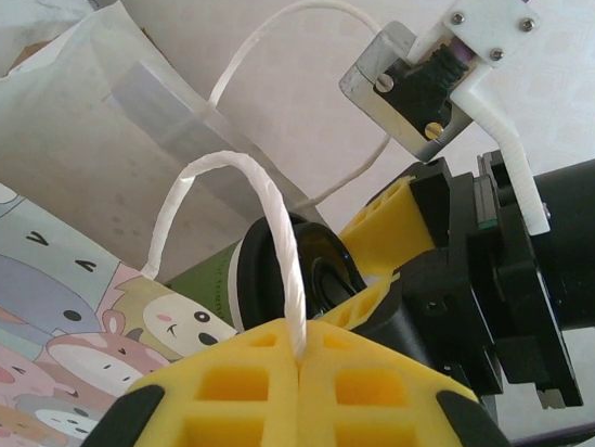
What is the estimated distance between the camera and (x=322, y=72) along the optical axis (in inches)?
23.01

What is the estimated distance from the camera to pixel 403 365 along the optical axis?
7.2cm

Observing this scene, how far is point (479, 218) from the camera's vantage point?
0.444 feet

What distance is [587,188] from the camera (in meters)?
0.134

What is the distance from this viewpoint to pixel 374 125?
58.7 centimetres

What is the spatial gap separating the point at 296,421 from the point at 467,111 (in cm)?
9.9

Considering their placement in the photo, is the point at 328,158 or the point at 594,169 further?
the point at 328,158

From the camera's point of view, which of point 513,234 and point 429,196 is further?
point 429,196

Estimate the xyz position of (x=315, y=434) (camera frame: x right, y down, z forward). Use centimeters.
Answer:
(0.2, 2.7, 5.5)

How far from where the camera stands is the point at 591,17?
0.458 metres

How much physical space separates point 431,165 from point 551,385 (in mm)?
110

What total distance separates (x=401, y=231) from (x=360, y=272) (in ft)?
0.115

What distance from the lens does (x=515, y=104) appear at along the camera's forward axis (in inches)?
20.32

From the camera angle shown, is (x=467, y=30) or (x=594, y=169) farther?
(x=594, y=169)

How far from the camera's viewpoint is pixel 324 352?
7.7 centimetres

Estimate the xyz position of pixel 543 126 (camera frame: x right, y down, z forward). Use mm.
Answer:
(303, -119, 515)

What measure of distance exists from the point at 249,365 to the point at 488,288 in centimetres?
8.2
